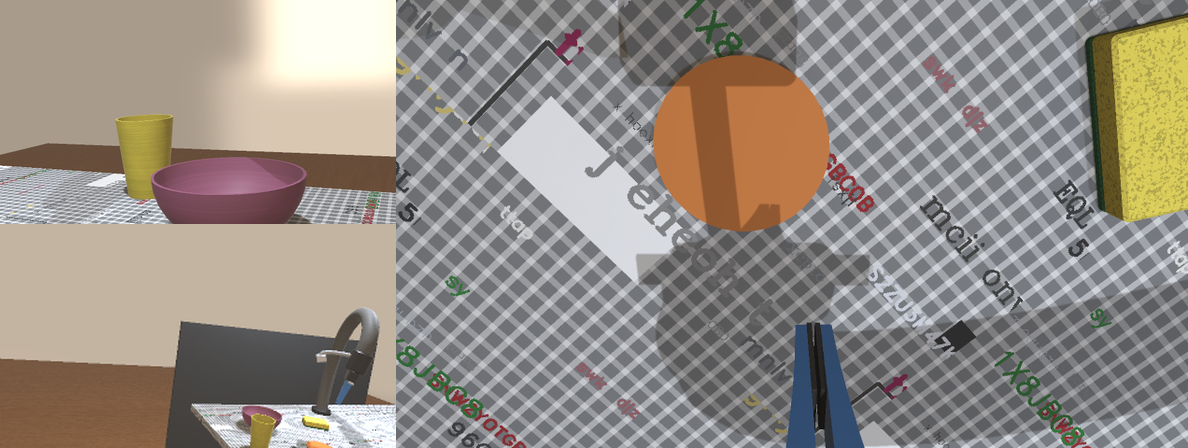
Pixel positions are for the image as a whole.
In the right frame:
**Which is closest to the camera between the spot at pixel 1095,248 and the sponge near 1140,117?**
The closer one is the sponge near 1140,117.

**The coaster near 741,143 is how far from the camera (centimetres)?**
The coaster near 741,143 sits about 29.5 centimetres away.

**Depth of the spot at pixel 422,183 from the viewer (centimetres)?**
30.5 centimetres or so.

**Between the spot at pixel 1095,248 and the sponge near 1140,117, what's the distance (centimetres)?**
I'd say 8.2 centimetres.

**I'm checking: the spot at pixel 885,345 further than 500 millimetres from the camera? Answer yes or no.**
No

